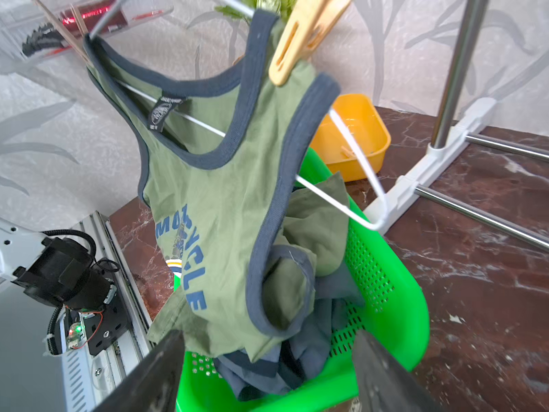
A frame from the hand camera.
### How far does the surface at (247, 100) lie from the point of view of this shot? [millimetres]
167

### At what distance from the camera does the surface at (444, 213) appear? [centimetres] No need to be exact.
39

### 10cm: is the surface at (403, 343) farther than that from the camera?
Yes.

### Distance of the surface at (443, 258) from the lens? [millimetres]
344

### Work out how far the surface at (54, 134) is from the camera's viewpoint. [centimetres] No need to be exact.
53

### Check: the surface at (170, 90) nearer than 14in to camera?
Yes.

